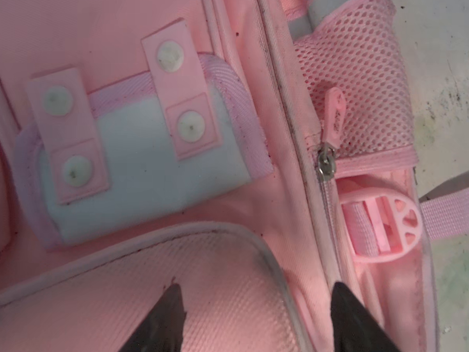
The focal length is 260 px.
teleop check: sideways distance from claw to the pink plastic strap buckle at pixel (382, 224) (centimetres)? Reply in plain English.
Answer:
Maybe 6.4 centimeters to the right.
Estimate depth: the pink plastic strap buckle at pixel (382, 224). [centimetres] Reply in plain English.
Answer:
12.8 centimeters.
